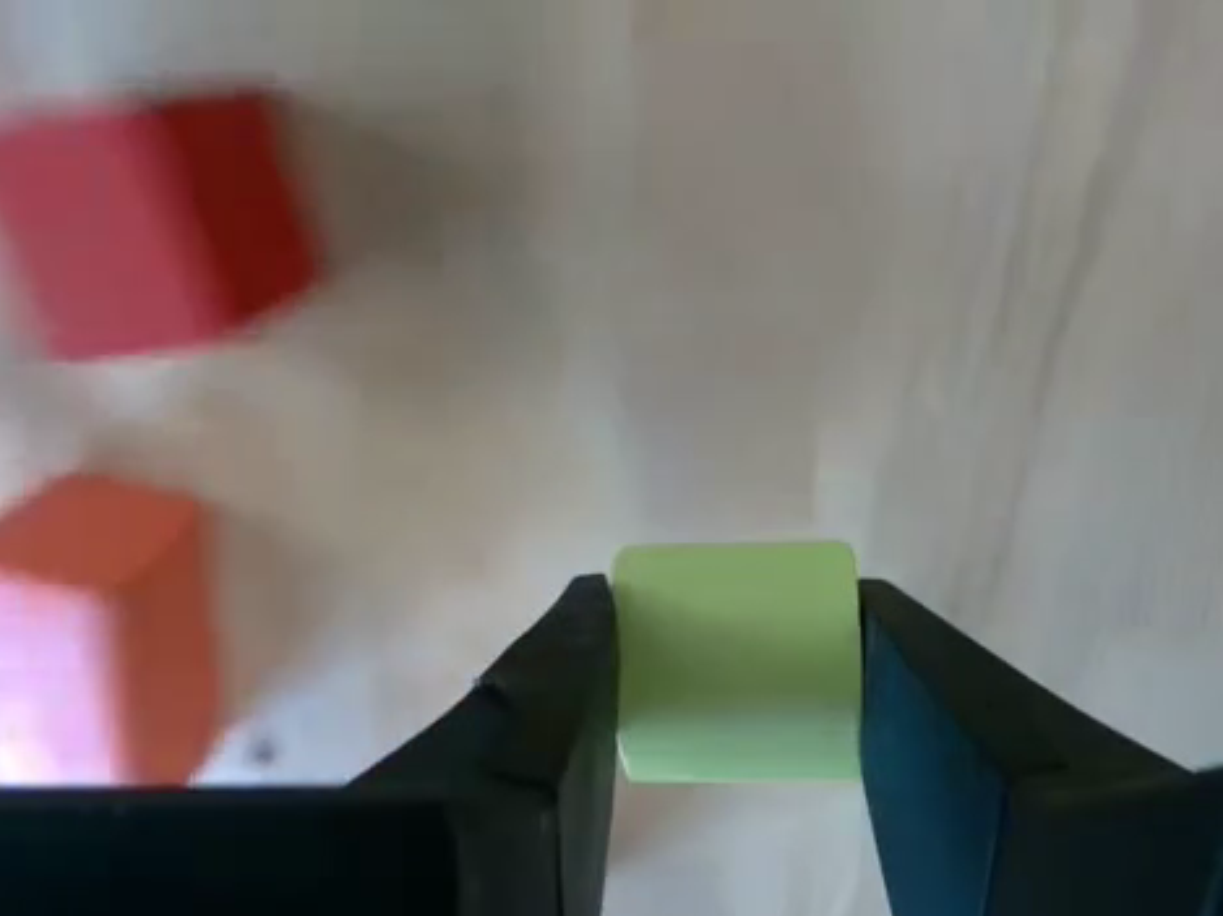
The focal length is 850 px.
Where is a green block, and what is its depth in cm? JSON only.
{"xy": [736, 611], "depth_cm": 9.7}
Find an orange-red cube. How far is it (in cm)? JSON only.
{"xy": [74, 583], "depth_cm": 13.1}
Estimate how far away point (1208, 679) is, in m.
0.148
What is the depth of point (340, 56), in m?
0.119
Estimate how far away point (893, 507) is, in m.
0.141
